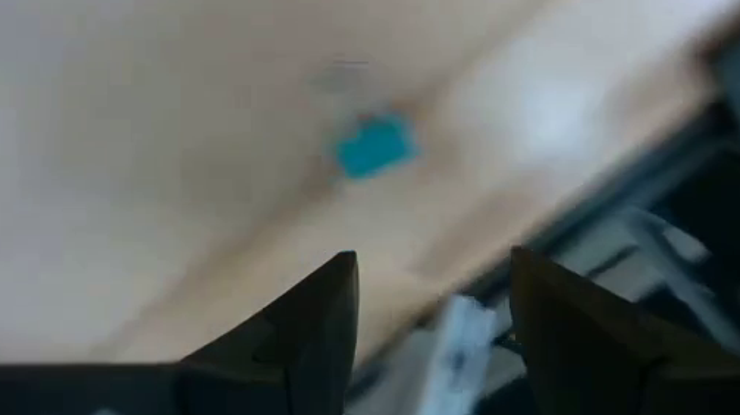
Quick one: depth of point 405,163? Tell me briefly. Judging by eye, point 405,163 is 0.111 meters from the camera.
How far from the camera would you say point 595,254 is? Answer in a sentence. In this image, the depth of point 595,254 is roughly 0.151 meters.
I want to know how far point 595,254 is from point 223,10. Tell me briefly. The straight-line distance between point 595,254 and point 223,10 is 0.130 meters.
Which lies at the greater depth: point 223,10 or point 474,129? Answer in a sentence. Ranking point 223,10 and point 474,129 by depth, the farther comes out as point 474,129.
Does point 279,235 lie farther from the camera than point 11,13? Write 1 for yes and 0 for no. 1
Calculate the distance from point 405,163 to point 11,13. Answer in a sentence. A string stretched from point 405,163 to point 11,13 would measure 0.076 meters.
